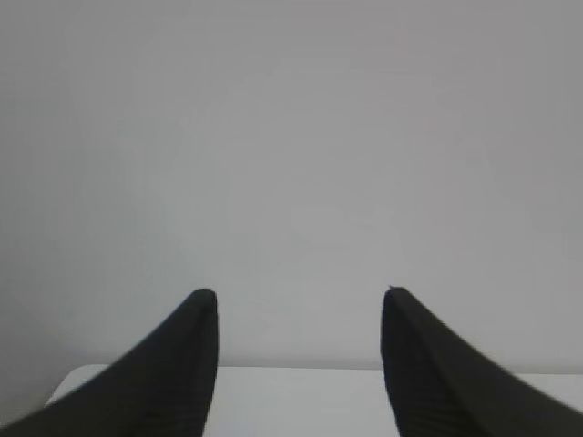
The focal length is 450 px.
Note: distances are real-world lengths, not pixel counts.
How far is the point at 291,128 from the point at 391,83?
0.446 ft

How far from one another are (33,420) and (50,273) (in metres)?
0.662

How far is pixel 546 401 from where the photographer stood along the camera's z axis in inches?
2.76

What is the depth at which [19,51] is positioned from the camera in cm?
54.0

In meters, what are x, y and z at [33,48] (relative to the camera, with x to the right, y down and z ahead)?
(-0.308, -0.185, 0.539)

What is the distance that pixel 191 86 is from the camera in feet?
1.832

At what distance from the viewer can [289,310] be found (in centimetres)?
68.7

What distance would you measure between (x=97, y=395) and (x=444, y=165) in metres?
0.583

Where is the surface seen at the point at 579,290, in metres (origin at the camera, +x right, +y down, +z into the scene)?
(0.433, 0.131, 0.680)

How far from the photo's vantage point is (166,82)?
556 mm

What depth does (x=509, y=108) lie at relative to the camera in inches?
22.60

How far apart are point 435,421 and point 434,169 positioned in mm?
554

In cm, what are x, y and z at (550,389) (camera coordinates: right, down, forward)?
(38.7, 27.7, 67.4)

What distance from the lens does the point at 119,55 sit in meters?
0.544

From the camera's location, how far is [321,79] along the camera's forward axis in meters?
0.557

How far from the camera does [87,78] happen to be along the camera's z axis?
553mm

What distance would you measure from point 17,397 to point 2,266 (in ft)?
0.798

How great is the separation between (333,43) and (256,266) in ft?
1.064
